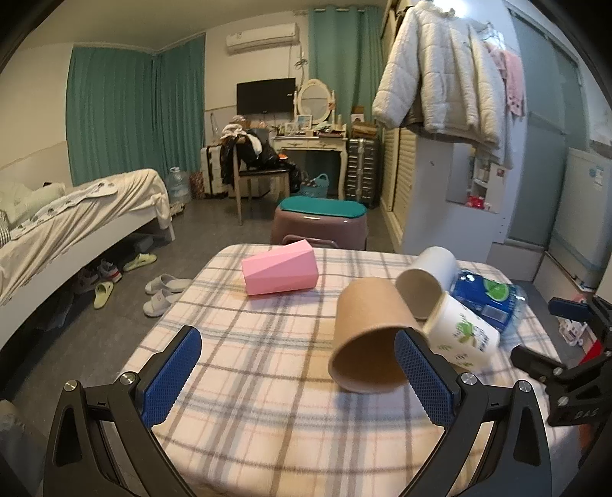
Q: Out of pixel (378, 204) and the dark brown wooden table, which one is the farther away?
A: This photo doesn't show any dark brown wooden table.
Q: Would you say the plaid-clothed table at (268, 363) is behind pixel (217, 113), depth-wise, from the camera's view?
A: No.
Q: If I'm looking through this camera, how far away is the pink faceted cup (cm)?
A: Depth: 30.4 cm.
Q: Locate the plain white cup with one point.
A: (427, 281)
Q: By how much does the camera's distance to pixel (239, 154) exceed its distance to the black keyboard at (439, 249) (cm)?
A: I don't see the black keyboard anywhere in the frame.
